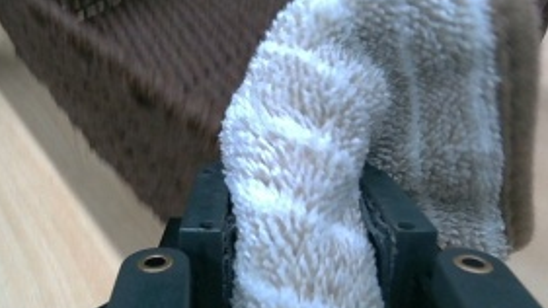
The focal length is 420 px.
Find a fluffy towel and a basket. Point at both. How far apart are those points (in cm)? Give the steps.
Fluffy towel: at (391, 82), depth ≈ 9.2 cm
Basket: at (135, 16), depth ≈ 39.9 cm
Difference across the image ≈ 18.7 cm
Depth difference = 39.9 - 9.2 = 30.7 cm
Straight-line distance = √(difference across the image² + depth difference²) = √(18.7² + 30.7²) = 35.9 cm
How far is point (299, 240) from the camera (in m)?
0.078
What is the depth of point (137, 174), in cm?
23.5
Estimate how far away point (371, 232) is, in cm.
8.4
